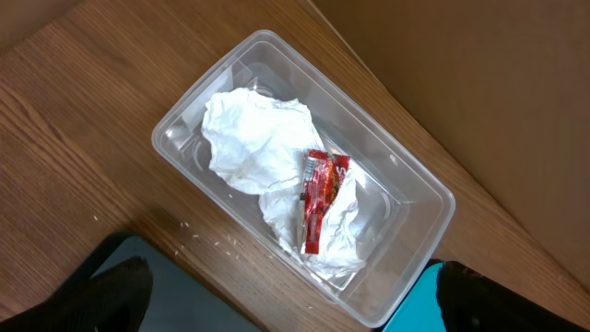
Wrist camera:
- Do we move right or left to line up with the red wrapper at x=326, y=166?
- It's right for the red wrapper at x=326, y=166.
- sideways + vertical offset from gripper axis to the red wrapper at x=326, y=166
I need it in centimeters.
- Move 4.0 cm right and 10.3 cm down.
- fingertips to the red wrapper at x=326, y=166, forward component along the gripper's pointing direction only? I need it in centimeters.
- 28.7 cm from the fingertips.
